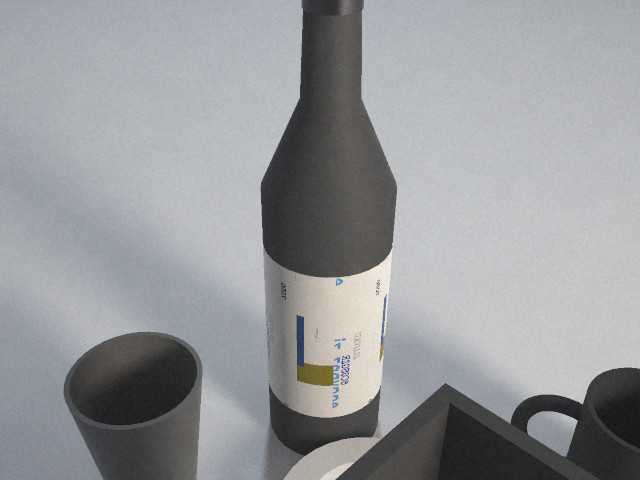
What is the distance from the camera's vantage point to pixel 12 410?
496 millimetres

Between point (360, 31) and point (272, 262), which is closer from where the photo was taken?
point (360, 31)

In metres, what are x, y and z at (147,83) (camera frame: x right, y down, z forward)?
(-0.247, -0.224, 1.005)

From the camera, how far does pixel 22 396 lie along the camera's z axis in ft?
1.663

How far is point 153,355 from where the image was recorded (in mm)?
432

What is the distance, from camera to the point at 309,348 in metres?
0.411

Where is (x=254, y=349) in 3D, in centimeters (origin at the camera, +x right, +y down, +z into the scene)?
(-5.1, 8.6, 55.0)

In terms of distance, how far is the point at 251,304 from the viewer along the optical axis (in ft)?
1.956

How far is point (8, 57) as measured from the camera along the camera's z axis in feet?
3.568

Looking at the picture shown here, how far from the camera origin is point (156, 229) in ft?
2.266

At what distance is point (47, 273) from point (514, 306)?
41.2 centimetres

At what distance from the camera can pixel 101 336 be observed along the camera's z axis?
56.1cm

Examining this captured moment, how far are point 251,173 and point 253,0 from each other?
700mm

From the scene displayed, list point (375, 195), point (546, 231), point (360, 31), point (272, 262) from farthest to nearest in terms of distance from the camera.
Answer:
point (546, 231) > point (272, 262) > point (375, 195) > point (360, 31)

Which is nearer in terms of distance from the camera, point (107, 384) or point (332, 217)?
point (332, 217)

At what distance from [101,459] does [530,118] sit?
2.356ft

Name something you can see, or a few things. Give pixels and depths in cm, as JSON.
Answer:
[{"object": "mug", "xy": [590, 432], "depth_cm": 39.2}]

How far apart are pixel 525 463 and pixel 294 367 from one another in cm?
23.7
